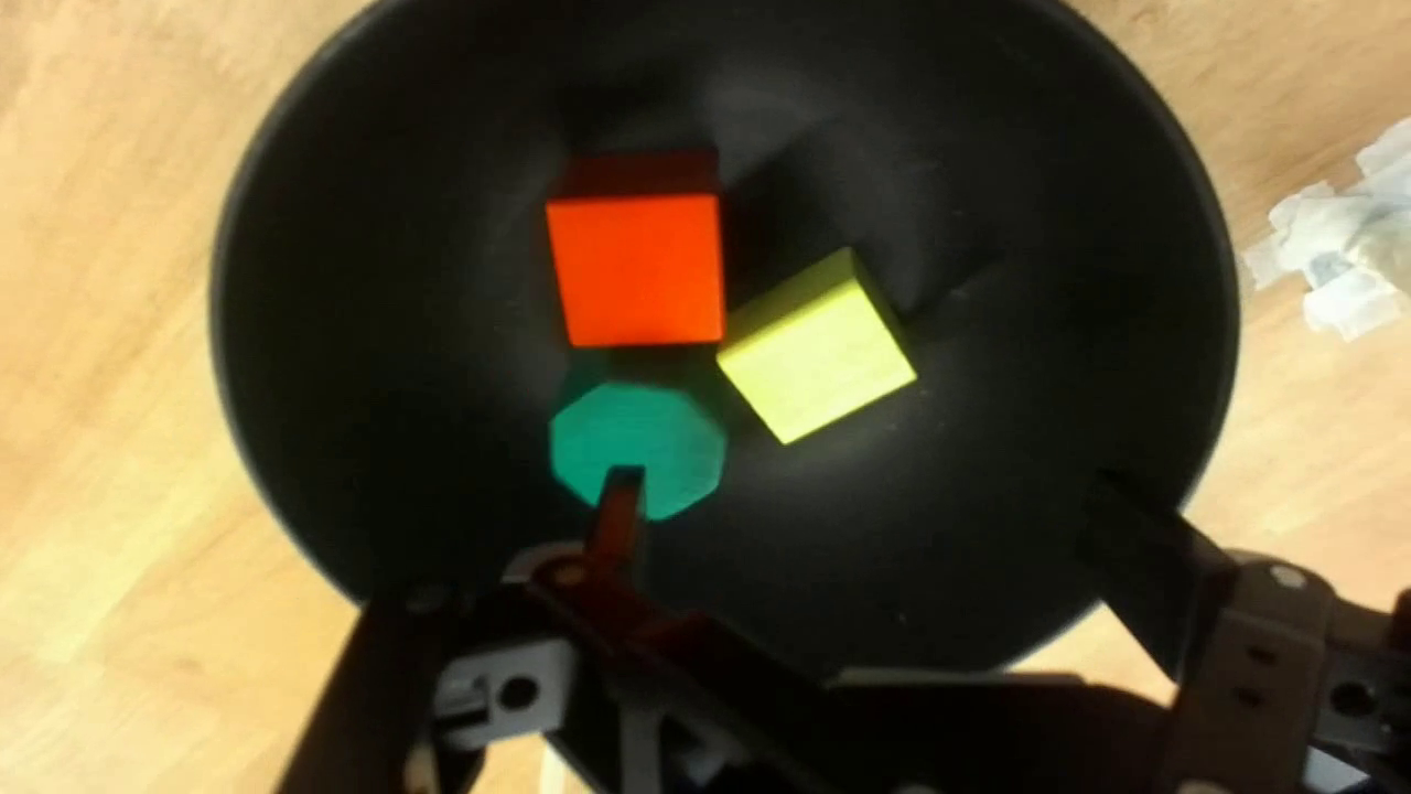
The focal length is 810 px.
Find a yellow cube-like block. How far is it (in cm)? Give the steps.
Location: (810, 356)
Opposite edges: (740, 391), (886, 309)
Size in the image = sqrt((886 - 740)^2 + (391 - 309)^2) = 167 px
Actual size ≈ 3.6 cm
Depth = focal length * actual size / size in the image = 810 * 3.6 / 167 = 17.5 cm
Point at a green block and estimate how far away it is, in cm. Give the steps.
Location: (639, 415)
Opposite edges: (550, 433), (725, 433)
Size in the image = 725 - 550 = 175 px
Actual size ≈ 3.8 cm
Depth = focal length * actual size / size in the image = 810 * 3.8 / 175 = 17.6 cm
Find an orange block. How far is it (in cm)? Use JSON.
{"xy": [634, 207], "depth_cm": 14.9}
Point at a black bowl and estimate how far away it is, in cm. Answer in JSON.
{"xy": [943, 133], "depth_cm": 16.3}
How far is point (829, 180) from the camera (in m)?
0.175
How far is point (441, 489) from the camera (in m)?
0.215
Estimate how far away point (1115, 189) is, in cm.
14.8
